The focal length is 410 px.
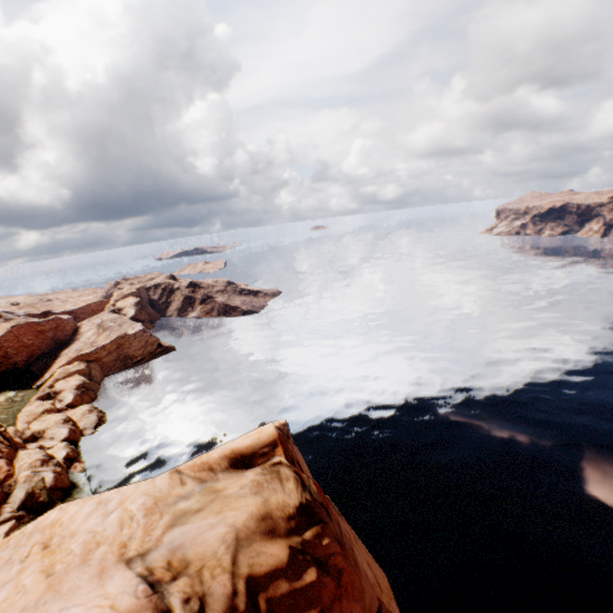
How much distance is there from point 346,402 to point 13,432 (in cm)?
4437

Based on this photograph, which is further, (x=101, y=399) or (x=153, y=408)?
(x=101, y=399)

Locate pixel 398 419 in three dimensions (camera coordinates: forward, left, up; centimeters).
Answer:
(5329, -1157, -1483)

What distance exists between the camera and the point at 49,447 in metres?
49.7

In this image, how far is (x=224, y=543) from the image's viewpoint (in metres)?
11.3

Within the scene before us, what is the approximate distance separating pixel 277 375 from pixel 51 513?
57.3 m

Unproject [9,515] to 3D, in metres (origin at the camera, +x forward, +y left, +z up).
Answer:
(35.96, 28.73, -20.34)

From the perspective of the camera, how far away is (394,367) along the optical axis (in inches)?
2717

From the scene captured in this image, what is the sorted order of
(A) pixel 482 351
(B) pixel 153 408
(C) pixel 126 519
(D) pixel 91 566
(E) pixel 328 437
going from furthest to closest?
1. (A) pixel 482 351
2. (B) pixel 153 408
3. (E) pixel 328 437
4. (C) pixel 126 519
5. (D) pixel 91 566

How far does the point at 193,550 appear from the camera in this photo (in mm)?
11052

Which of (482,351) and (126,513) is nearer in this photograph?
(126,513)

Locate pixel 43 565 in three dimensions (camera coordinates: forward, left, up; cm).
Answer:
(1054, 749, -743)

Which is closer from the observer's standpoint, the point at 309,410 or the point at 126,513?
the point at 126,513

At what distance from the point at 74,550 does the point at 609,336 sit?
3318 inches

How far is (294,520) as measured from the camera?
514 inches

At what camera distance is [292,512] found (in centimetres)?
1329

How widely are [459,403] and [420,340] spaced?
25.0m

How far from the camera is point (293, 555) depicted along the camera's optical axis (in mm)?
11965

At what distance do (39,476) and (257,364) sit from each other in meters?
40.6

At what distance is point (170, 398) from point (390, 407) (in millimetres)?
34684

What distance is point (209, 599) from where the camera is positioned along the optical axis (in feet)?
32.2

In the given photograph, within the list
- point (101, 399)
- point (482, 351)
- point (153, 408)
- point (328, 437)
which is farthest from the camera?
point (482, 351)

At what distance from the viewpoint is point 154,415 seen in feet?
196
